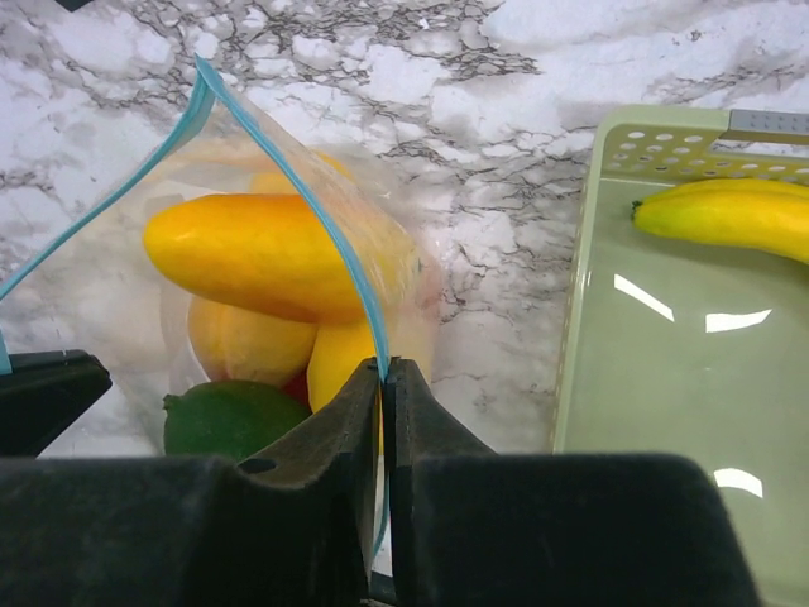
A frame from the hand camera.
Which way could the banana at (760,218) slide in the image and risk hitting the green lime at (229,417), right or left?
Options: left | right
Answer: left
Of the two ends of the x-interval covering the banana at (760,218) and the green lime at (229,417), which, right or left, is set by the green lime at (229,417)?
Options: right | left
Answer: left
